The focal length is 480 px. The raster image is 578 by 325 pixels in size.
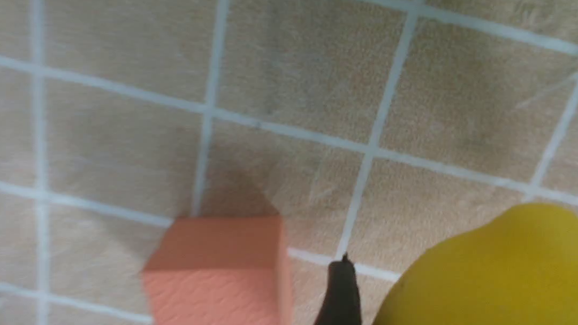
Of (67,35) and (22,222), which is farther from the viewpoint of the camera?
(22,222)

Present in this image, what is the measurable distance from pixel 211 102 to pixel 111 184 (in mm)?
42

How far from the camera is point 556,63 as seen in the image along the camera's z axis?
13.0cm

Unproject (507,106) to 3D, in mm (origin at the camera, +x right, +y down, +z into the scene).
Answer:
(60, -16, 135)

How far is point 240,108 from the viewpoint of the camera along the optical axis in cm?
14.0

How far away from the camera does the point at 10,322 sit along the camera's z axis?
17.3cm

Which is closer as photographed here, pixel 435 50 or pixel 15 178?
pixel 435 50

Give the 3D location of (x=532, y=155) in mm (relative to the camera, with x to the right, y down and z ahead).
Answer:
(70, -2, 139)

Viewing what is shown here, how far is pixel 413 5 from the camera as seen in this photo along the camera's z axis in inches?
5.00

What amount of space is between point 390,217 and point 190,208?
0.204 feet

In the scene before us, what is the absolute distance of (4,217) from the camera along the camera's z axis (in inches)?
6.23

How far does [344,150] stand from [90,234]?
8.7cm

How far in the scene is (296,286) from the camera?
160 mm

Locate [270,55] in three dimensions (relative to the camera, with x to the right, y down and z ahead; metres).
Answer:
(-0.005, -0.029, 0.134)

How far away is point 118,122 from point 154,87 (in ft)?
0.052

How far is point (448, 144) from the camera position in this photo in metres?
0.140

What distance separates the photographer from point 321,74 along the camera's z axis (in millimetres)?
135

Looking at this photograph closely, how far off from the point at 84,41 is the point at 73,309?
0.093m

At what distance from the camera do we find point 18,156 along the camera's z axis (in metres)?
0.150
